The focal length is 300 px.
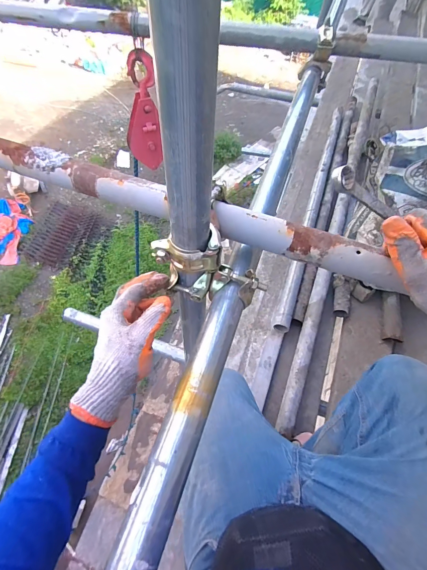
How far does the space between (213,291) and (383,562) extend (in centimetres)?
43.2

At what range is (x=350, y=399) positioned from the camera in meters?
0.520

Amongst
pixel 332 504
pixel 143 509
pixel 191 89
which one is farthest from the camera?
pixel 332 504

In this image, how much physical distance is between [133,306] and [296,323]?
674 millimetres

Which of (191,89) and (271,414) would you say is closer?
(191,89)

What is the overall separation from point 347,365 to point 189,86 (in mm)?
872

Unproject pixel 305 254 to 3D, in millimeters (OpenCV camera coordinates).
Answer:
(121, -40, 391)

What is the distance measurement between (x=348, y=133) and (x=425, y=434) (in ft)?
4.510

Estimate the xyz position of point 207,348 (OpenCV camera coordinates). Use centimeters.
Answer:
(-0.7, 7.9, 37.1)

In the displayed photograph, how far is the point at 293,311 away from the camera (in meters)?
0.933

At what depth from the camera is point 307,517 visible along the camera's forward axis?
1.395 ft

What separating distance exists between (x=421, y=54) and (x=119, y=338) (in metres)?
0.900

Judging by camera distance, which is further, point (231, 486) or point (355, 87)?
point (355, 87)

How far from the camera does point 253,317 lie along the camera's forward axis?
951 mm

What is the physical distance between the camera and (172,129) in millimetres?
242

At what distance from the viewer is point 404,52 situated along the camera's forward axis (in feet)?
2.264

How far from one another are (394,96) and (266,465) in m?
2.019

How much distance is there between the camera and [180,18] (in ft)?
0.593

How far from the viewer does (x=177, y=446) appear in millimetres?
309

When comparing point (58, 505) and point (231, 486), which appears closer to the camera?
point (58, 505)

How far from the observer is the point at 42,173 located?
0.460 m

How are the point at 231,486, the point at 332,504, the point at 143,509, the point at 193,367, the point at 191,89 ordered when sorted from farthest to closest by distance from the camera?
the point at 231,486 > the point at 332,504 > the point at 193,367 > the point at 143,509 > the point at 191,89

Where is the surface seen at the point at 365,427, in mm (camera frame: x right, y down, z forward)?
(239, 223, 467)
